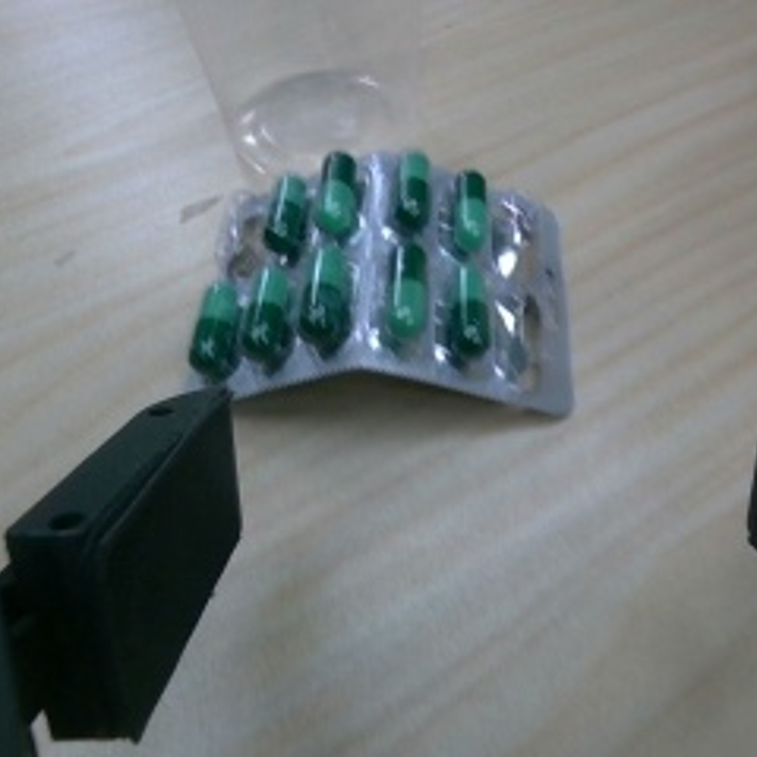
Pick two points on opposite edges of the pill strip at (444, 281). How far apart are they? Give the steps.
Physical span ≈ 7.4 cm
Edges: (226, 270), (563, 287)
Span in the image = √((563 - 226)² + (287 - 270)²) = 337 px
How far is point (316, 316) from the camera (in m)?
0.124
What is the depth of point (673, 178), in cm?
17.2
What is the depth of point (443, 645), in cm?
11.2
